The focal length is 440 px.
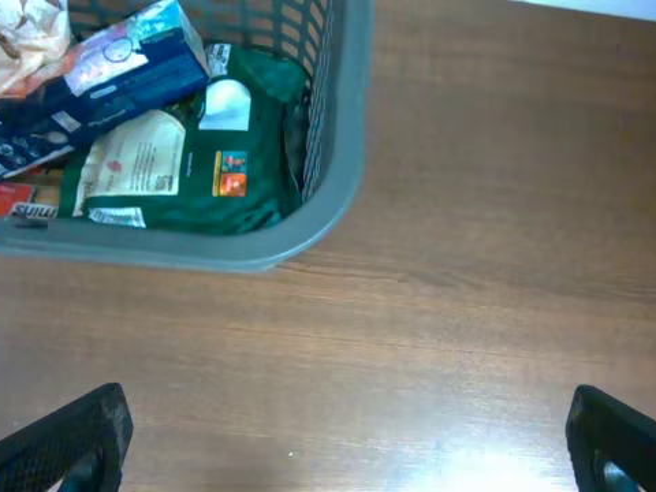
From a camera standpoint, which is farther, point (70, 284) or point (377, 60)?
point (377, 60)

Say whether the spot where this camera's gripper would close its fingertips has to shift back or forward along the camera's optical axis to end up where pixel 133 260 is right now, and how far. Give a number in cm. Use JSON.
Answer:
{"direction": "forward", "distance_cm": 14.0}

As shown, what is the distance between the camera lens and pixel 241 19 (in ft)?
1.458

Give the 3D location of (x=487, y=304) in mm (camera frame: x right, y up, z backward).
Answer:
(187, -68, -512)

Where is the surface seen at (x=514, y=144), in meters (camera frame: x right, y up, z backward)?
(0.243, 0.133, -0.564)

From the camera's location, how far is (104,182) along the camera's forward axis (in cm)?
40.1

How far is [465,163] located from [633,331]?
287mm

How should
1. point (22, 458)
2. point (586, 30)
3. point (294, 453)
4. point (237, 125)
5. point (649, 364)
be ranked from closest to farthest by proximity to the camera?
point (22, 458)
point (237, 125)
point (294, 453)
point (649, 364)
point (586, 30)

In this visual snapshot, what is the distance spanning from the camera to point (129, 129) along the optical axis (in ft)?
1.400

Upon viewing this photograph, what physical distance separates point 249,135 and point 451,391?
0.345 m

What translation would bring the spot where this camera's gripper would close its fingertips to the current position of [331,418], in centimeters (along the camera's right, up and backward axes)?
(0.0, -15.0, -37.9)

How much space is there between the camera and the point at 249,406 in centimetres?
47.3

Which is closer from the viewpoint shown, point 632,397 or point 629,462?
point 629,462

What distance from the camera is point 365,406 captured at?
1.570 feet

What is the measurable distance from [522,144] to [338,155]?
1.361 feet

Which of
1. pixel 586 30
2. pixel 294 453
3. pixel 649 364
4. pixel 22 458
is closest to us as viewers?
pixel 22 458

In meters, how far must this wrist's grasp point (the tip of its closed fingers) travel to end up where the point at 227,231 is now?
0.318

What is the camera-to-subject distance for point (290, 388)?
0.480m

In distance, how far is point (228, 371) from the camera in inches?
18.94

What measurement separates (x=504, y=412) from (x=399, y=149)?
332mm

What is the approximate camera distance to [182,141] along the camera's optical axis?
16.19 inches

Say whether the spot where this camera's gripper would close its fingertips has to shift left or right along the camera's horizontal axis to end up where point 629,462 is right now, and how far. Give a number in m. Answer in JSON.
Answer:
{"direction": "right", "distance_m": 0.047}

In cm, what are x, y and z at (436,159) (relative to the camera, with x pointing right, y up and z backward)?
(13.8, 11.0, -55.4)

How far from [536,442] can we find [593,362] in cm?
11.6

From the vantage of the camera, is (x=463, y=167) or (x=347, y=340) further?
(x=463, y=167)

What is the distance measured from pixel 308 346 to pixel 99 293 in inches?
9.25

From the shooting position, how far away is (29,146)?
1.428 ft
